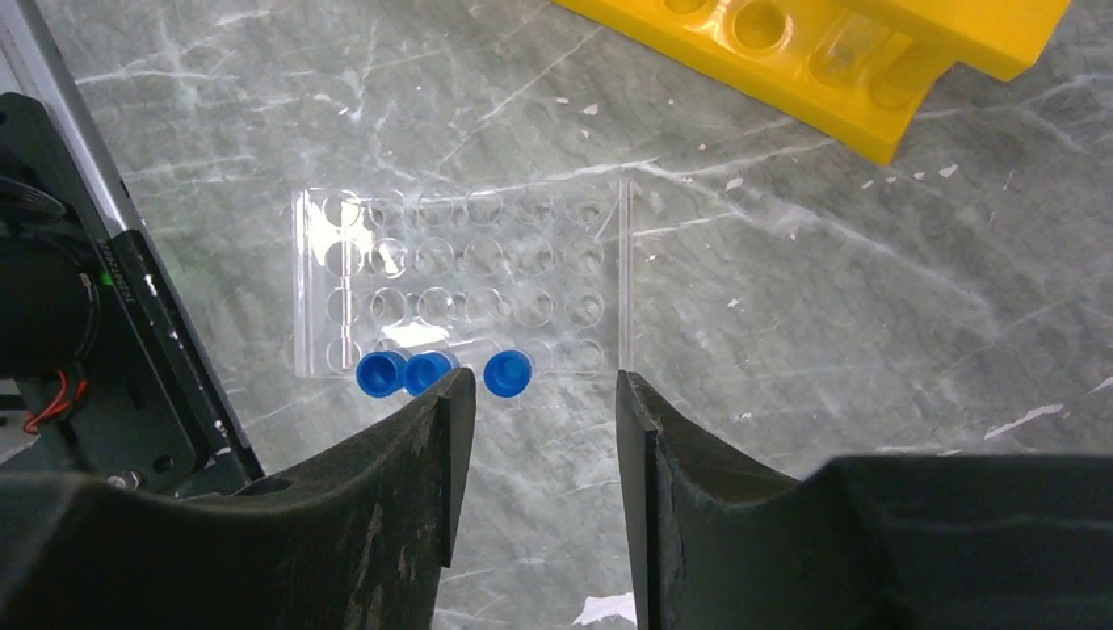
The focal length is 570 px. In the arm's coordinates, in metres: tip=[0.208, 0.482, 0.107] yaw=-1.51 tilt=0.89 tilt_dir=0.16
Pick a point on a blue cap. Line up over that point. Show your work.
Blue cap: at (508, 373)
Spot straight below the gripper: (583, 358)
Offset right in the image ≈ -0.013 m
Offset up in the image ≈ 0.002 m
Image right, in the arm's axes = (cos(yaw), sin(yaw)) = (cos(-1.51), sin(-1.51)) = (0.061, -0.998)
Image up, in the arm's axes = (-sin(yaw), cos(yaw)) = (0.998, 0.061)
Move = offset right * image right + offset up * image up = -0.013 * (0.061, -0.998) + 0.002 * (0.998, 0.061) = (0.001, 0.013) m
Goal = tip + move = (0.208, 0.482) + (0.001, 0.013) = (0.209, 0.495) m
Distance to move = sqrt(0.001^2 + 0.013^2) = 0.013 m
Lined up before the move (within 0.02 m)? 0.013 < 0.02, so yes
